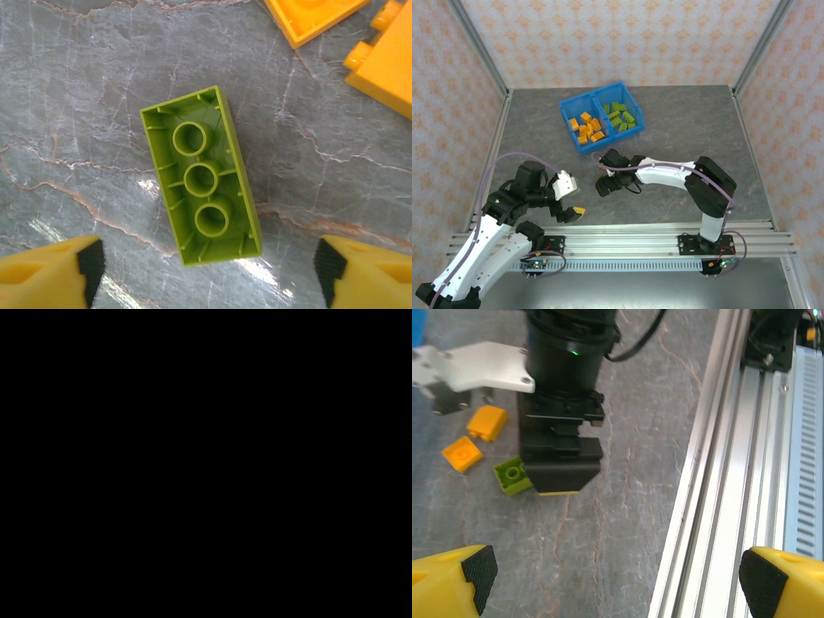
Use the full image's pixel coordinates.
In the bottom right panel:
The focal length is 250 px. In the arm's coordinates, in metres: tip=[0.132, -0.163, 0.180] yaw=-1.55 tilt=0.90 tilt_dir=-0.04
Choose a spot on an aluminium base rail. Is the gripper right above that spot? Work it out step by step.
Aluminium base rail: pixel (734, 470)
Where the gripper would land: (608, 575)
Gap right in the image: about 0.150 m
Gap up in the image: about 0.115 m
Image right, in the arm's axes = (cos(yaw), sin(yaw)) = (cos(-1.55), sin(-1.55)) = (0.021, -1.000)
Image up, in the arm's axes = (-sin(yaw), cos(yaw)) = (1.000, 0.021)
Move = gap right * image right + gap up * image up = 0.150 * (0.021, -1.000) + 0.115 * (1.000, 0.021) = (0.118, -0.148) m
Target = tip + move = (0.132, -0.163) + (0.118, -0.148) = (0.250, -0.311) m
Length of the move = sqrt(0.118^2 + (-0.148)^2) = 0.189 m
Lined up (within 0.02 m)? 0.189 >= 0.02, so no
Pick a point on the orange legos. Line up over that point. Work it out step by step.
Orange legos: pixel (462, 453)
Where the gripper would land: (608, 575)
Gap right in the image: about -0.167 m
Gap up in the image: about 0.128 m
Image right, in the arm's axes = (cos(yaw), sin(yaw)) = (cos(-1.55), sin(-1.55)) = (0.021, -1.000)
Image up, in the arm's axes = (-sin(yaw), cos(yaw)) = (1.000, 0.021)
Move = gap right * image right + gap up * image up = -0.167 * (0.021, -1.000) + 0.128 * (1.000, 0.021) = (0.124, 0.170) m
Target = tip + move = (0.132, -0.163) + (0.124, 0.170) = (0.256, 0.007) m
Length of the move = sqrt(0.124^2 + 0.170^2) = 0.210 m
Lined up already (within 0.02 m)? 0.210 >= 0.02, so no
